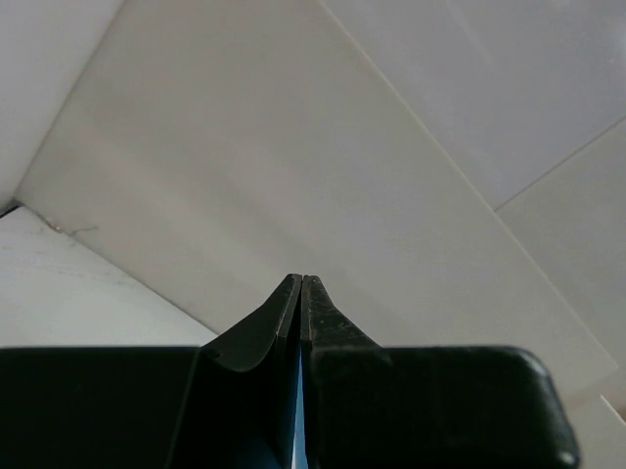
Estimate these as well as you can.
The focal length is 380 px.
Q: what depth is point (267, 138) at
A: Point (267, 138) lies at roughly 58.4 cm from the camera.
Q: dist point (158, 107) to point (170, 205)?
A: Going straight from point (158, 107) to point (170, 205) covers 15.9 cm.
Q: Length of the straight line joining point (169, 150) and point (267, 138)?
A: The distance of point (169, 150) from point (267, 138) is about 15.5 cm.
Q: What's the length of the vector from point (256, 347) to point (553, 47)?
A: Measured in 3D, the distance from point (256, 347) to point (553, 47) is 65.2 cm.
Q: Is point (221, 288) or is point (169, 150) the farther one from the camera?
A: Ranking point (221, 288) and point (169, 150) by depth, the farther comes out as point (221, 288).
